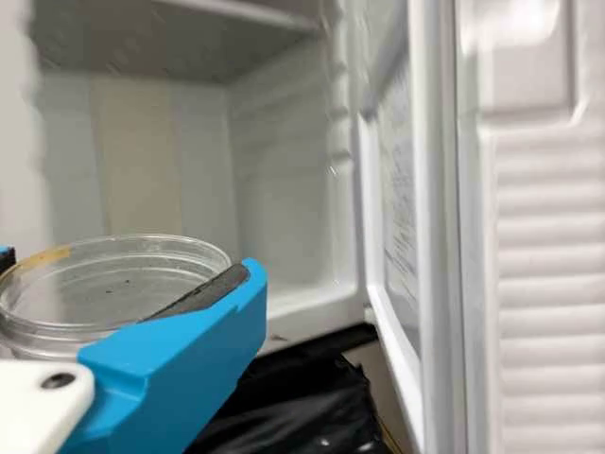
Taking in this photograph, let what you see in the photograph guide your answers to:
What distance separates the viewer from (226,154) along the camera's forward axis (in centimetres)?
57.1

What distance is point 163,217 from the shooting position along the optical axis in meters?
0.524

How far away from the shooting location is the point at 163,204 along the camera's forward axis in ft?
1.713
